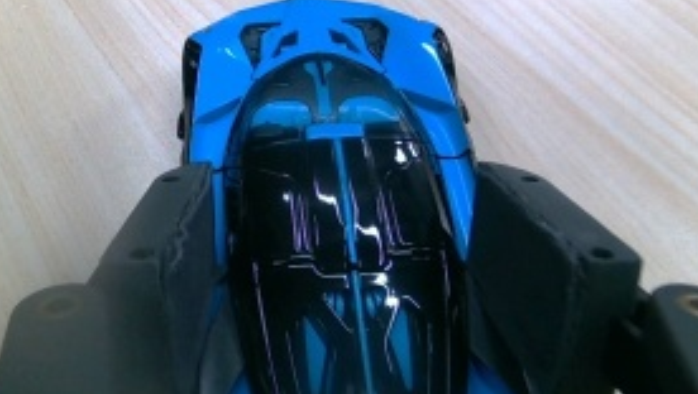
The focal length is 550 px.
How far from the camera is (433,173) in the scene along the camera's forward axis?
9.9 centimetres

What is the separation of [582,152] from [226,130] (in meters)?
0.100

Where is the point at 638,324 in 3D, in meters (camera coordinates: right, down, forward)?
(0.034, 0.015, 0.070)

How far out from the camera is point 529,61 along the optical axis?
0.170 metres

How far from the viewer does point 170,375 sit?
6.9 cm

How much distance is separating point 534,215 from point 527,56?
107 mm

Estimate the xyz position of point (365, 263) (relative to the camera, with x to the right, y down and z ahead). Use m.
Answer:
(0.002, 0.010, 0.085)

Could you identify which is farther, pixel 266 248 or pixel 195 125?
pixel 195 125

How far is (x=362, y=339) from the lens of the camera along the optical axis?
81 millimetres

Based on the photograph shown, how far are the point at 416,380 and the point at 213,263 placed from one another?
1.42 inches

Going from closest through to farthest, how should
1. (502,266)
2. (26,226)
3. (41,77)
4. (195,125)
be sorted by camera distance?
(502,266), (195,125), (26,226), (41,77)

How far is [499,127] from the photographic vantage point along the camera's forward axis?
0.158m

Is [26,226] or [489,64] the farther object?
[489,64]

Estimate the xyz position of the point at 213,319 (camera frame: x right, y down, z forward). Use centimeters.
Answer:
(-2.2, 1.9, 8.7)

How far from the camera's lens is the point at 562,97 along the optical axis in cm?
16.4

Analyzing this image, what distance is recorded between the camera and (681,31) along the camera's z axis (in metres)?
0.181

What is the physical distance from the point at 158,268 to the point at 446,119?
6.9 cm

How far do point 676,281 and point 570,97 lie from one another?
5.7cm

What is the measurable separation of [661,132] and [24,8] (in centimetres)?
19.8

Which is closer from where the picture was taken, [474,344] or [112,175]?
[474,344]

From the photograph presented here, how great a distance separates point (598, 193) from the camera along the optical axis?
0.491 ft

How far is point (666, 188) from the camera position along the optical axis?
0.152 metres

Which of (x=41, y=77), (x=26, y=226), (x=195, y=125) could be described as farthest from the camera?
(x=41, y=77)
